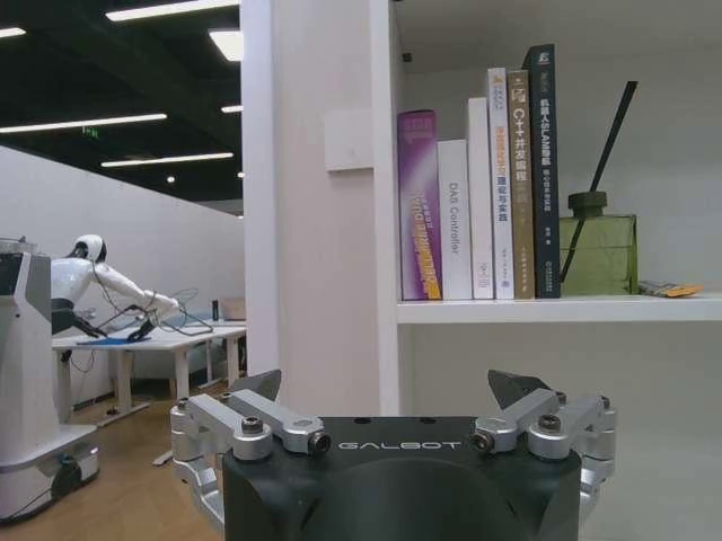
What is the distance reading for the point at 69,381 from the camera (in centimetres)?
291.7

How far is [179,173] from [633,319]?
6611mm

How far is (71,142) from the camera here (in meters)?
6.09

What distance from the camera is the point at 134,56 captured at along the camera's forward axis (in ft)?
14.77

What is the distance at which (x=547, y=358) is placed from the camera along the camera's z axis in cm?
61.6

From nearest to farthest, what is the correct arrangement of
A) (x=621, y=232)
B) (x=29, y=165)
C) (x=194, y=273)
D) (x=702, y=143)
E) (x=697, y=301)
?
(x=697, y=301) → (x=621, y=232) → (x=702, y=143) → (x=29, y=165) → (x=194, y=273)

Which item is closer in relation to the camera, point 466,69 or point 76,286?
point 466,69

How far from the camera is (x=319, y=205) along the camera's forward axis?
26.56 inches

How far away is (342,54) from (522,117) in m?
0.35

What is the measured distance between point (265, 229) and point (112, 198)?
13.645ft

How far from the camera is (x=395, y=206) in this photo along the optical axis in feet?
1.40

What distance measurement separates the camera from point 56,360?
285.0 cm

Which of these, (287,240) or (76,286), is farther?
(76,286)

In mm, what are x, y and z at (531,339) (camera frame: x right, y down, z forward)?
(277, 113, 619)

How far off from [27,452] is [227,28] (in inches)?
162.50

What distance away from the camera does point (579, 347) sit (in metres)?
0.61

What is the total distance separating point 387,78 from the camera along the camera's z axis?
16.26 inches

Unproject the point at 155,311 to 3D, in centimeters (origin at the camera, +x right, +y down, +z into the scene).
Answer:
(-133.9, 31.6, 280.0)

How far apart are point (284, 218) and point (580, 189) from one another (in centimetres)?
46.2

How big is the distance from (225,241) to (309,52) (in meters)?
5.43

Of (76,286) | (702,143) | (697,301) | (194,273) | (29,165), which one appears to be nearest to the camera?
(697,301)

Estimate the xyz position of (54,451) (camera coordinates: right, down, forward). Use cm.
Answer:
(-151.6, 95.7, 208.9)
